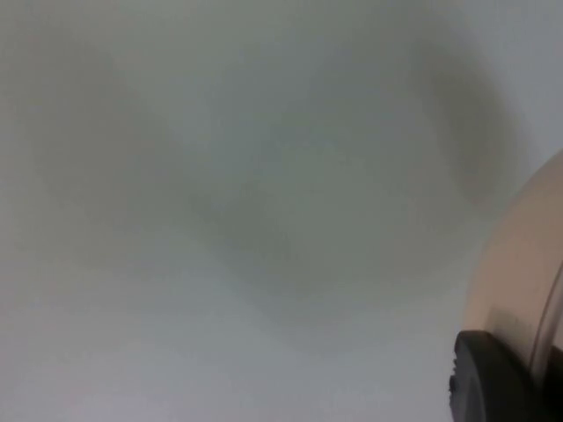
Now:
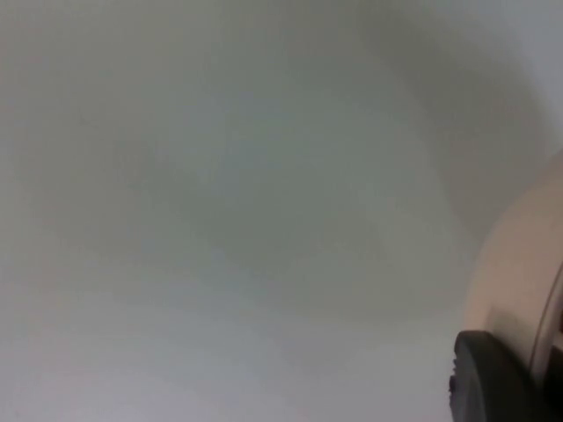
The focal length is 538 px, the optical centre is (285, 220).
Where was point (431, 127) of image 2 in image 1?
[431, 98]
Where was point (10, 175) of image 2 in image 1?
[57, 142]
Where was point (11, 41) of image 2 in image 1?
[58, 24]
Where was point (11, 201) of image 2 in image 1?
[58, 165]
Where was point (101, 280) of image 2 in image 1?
[136, 236]
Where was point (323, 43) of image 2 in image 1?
[332, 23]
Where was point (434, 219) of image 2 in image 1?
[434, 182]
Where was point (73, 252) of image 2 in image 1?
[112, 211]
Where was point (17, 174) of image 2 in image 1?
[63, 141]
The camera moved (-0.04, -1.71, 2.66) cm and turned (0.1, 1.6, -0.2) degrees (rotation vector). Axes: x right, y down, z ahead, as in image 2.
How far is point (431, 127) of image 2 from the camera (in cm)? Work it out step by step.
In image 1: (431, 98)
Lens distortion: small
With the camera's turn undone = (431, 98) rotated by (-0.1, -1.6, 0.2) degrees = (415, 100)
Shift in y = 100 - 127 = -27 px
Pixels from centre = 100 - 220 = -120 px
Depth = (focal length · move down - pixels from centre · move ahead) / shift = (538 · (-1.71) - (-120) · 2.66) / (-27) = (-919.98 - (-319.2)) / (-27) = -600.78 / (-27) = 22.3 cm
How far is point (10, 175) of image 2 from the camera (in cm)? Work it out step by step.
In image 1: (57, 142)
Lens distortion: small
With the camera's turn undone = (57, 142) rotated by (-0.1, -1.6, 0.2) degrees = (39, 141)
Shift in y = 141 - 175 = -34 px
Pixels from centre = 141 - 220 = -79 px
Depth = (focal length · move down - pixels from centre · move ahead) / shift = (538 · (-1.71) - (-79) · 2.66) / (-34) = (-919.98 - (-210.14)) / (-34) = -709.84 / (-34) = 20.9 cm
